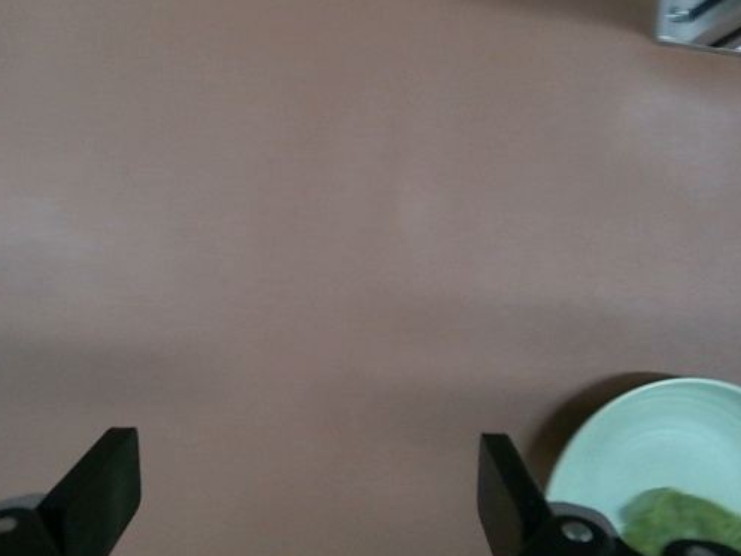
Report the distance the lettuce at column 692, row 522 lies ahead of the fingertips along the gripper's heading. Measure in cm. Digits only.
20.7

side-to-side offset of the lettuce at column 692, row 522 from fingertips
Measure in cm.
24.1 right

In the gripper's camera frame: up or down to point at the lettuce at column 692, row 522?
down

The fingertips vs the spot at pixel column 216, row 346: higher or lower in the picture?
lower

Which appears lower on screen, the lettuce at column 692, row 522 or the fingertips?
the lettuce at column 692, row 522

